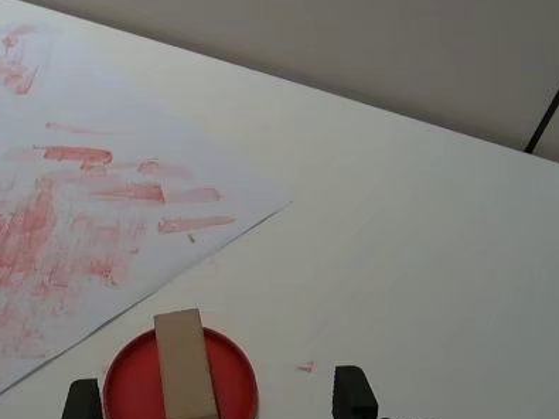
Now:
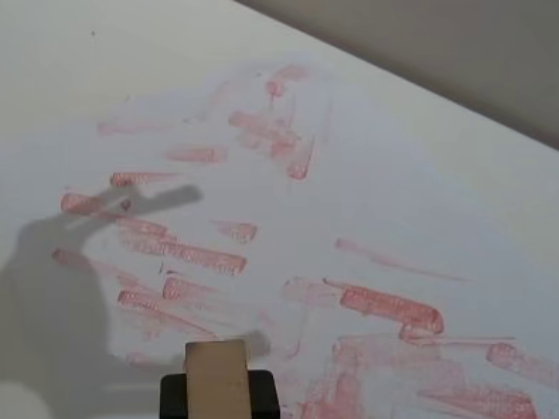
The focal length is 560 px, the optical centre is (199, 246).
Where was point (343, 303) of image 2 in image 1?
[45, 157]
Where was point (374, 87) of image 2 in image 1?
[82, 32]
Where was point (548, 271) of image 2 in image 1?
[186, 120]
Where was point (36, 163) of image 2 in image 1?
out of view
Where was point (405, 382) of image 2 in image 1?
[81, 190]
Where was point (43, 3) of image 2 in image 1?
out of view
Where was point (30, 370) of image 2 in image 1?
out of view
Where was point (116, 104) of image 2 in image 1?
out of view
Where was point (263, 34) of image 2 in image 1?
[3, 9]
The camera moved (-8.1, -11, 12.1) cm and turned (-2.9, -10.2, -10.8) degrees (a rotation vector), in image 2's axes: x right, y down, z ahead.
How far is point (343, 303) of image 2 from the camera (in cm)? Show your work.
Match in image 1: (45, 157)
Lens distortion: small
Corrected for the turn = (45, 157) rotated by (2.9, 10.2, 10.8) degrees = (168, 113)
Shift in y = 113 - 303 = -190 px
Pixels from centre = 113 - 246 = -133 px
Depth = (focal length · move down - pixels from centre · move ahead) / shift = (560 · (-11) - (-133) · 12.1) / (-190) = (-6160 - (-1609.3)) / (-190) = -4550.7 / (-190) = 24.0 cm
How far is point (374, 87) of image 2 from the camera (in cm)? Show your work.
Match in image 1: (82, 32)
Lens distortion: small
Corrected for the turn = (82, 32) rotated by (2.9, 10.2, 10.8) degrees = (226, -7)
Shift in x = 226 - 374 = -148 px
Pixels from centre = 226 - 199 = 27 px
Depth = (focal length · move right - pixels from centre · move ahead) / shift = (560 · (-8.1) - 27 · 12.1) / (-148) = (-4536 - 326.7) / (-148) = -4862.7 / (-148) = 32.9 cm
